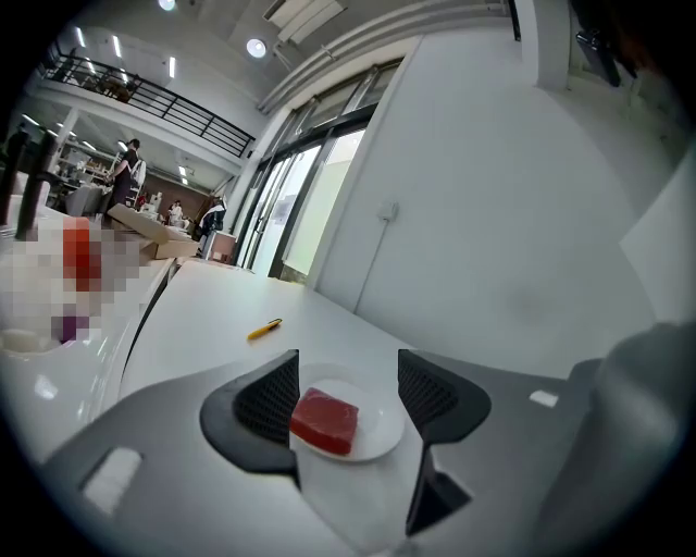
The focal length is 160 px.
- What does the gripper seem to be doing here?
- It seems to be reaching for, or setting down, the red block-like item on the white plate.
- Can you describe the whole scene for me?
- A gripper with black fingers is over a white table, where a red block-like item sits on a white plate and a yellow pen-like object lies nearby. A plain white wall and tall windows are behind the table. On the left are an open cardboard box, a pixelated area, and people in a large room with a railed upper level.
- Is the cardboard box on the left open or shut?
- It's open, with a flap sticking out.
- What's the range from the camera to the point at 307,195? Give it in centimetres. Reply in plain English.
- The depth is 173.8 centimetres.
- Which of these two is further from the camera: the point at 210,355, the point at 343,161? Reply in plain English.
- That's the point at 343,161.
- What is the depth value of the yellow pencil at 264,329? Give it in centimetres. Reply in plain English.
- 27.3 centimetres, roughly.
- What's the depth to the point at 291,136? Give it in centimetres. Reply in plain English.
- About 239.1 centimetres.
